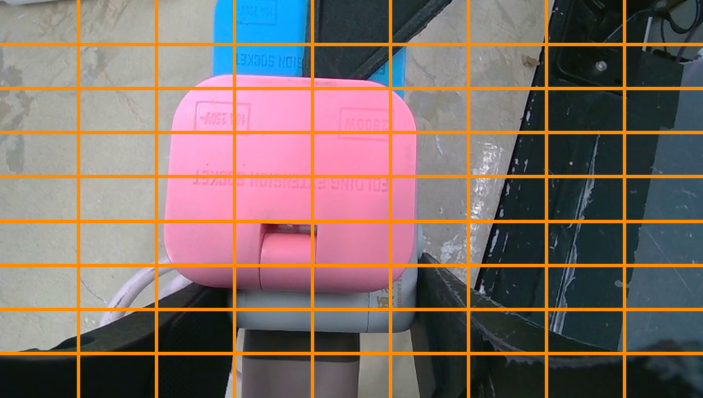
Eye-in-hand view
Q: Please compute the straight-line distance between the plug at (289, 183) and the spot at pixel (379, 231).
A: Approximately 2.6 cm.
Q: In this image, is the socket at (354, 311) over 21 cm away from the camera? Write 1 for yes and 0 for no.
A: 0
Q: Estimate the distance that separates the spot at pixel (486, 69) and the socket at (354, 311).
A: Approximately 30.1 cm.
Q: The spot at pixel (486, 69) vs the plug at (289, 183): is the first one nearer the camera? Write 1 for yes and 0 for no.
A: 0
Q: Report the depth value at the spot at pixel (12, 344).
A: Approximately 28.4 cm.
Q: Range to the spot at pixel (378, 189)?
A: Approximately 10.3 cm.
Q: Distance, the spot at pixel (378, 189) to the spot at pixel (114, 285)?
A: Approximately 27.3 cm.
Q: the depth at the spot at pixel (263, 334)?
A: Approximately 12.9 cm.
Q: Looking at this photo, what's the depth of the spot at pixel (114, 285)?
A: Approximately 29.6 cm.
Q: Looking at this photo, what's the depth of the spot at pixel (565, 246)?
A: Approximately 31.7 cm.
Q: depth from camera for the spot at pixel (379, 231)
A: Approximately 10.2 cm.
